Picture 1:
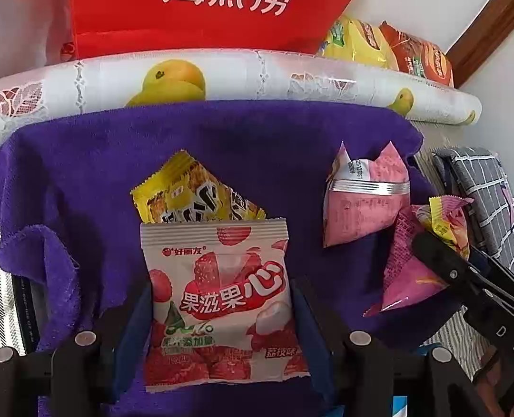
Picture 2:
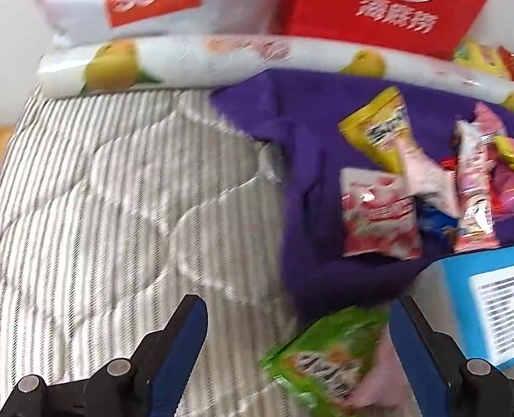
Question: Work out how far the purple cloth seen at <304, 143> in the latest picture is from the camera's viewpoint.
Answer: The camera is 26.3 cm from the purple cloth seen at <304, 143> in the latest picture.

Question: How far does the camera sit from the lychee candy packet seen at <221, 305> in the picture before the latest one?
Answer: The camera is 10.7 cm from the lychee candy packet seen at <221, 305> in the picture before the latest one.

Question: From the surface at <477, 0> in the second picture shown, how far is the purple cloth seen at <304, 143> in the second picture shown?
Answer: About 29.5 cm, straight-line.

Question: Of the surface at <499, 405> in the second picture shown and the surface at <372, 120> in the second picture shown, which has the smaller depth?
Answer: That would be the surface at <499, 405> in the second picture shown.

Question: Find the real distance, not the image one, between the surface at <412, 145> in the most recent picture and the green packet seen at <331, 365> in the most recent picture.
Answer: About 19.4 cm, straight-line.

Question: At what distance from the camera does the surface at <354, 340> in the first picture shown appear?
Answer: It's roughly 7.8 cm from the lens.

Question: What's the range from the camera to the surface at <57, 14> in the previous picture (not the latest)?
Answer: I'd say 15.6 cm.

